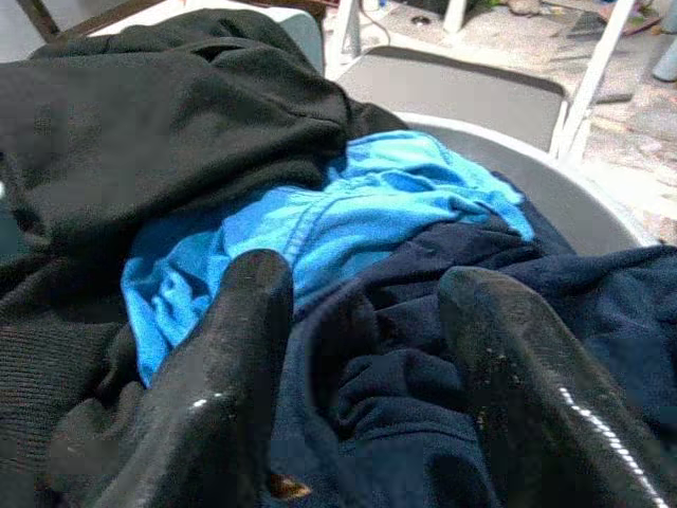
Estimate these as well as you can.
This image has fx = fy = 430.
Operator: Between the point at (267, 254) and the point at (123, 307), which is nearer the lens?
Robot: the point at (267, 254)
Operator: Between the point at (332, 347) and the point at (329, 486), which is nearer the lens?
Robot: the point at (329, 486)
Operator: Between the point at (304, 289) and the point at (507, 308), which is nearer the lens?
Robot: the point at (507, 308)
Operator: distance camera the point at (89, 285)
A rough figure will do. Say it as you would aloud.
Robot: nineteen centimetres
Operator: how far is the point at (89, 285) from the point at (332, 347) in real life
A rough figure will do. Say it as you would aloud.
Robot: eleven centimetres
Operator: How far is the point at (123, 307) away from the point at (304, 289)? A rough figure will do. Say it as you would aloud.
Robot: eight centimetres
